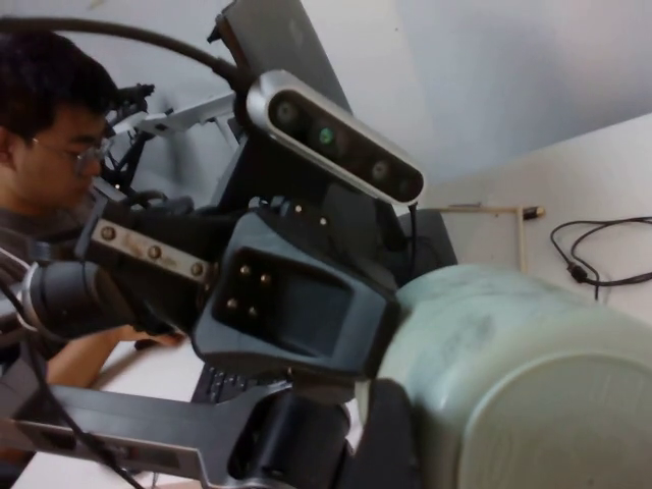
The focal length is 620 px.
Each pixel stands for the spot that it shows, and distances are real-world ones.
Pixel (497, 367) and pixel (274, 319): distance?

approx. 10.0 centimeters

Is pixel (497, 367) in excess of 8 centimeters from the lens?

yes

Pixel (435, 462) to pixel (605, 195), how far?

approx. 83.8 centimeters

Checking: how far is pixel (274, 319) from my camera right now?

approx. 19.2 centimeters

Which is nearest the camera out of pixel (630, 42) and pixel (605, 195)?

pixel (605, 195)

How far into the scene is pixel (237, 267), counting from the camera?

approx. 19.8 centimeters

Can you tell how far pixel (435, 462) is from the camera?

approx. 10.2 centimeters

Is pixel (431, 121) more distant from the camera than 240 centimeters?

no

